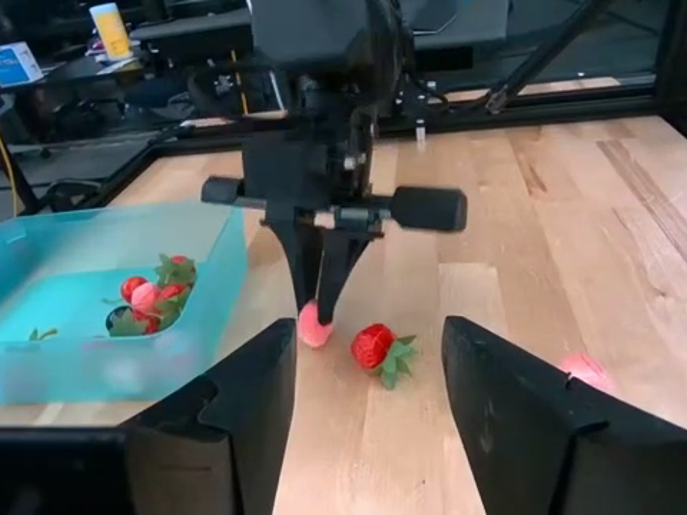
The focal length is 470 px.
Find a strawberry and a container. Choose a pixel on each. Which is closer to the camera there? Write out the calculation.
Strawberry: at (381, 351), depth ≈ 30.6 cm
Container: at (33, 278), depth ≈ 49.6 cm
Depths: 30.6 < 49.6
Closer: strawberry
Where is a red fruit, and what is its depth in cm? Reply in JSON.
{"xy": [136, 279], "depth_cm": 41.8}
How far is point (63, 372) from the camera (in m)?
0.317
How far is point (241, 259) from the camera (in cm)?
42.5
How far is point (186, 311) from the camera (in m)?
0.303
